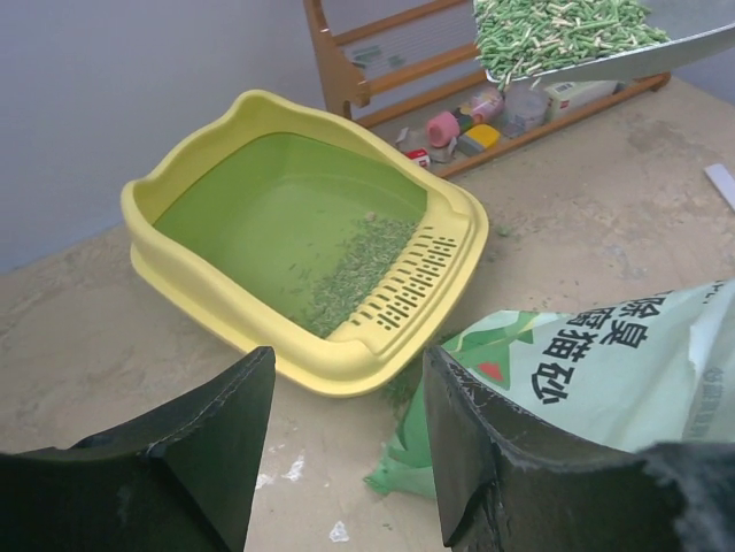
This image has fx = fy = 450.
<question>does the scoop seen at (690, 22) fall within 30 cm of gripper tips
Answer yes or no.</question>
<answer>Yes.</answer>
